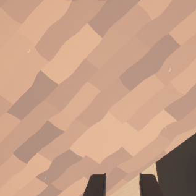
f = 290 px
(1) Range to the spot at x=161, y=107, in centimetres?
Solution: 25.1 centimetres
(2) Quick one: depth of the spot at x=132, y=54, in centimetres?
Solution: 22.7 centimetres
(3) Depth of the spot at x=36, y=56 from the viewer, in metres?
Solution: 0.234 metres
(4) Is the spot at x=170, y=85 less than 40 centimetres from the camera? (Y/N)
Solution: Y
